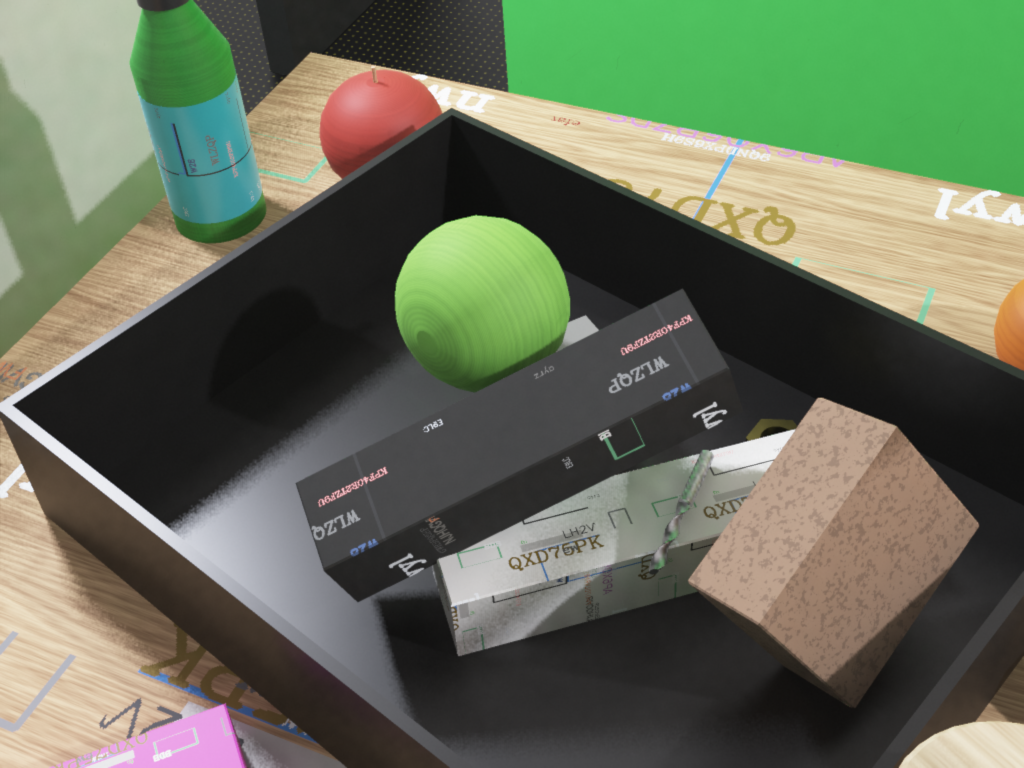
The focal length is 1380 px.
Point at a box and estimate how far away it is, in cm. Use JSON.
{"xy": [836, 549], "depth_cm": 52.2}
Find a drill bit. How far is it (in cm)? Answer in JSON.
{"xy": [682, 509], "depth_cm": 59.5}
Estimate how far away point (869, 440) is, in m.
0.53
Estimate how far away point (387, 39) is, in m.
2.29
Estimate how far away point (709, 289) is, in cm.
70.5
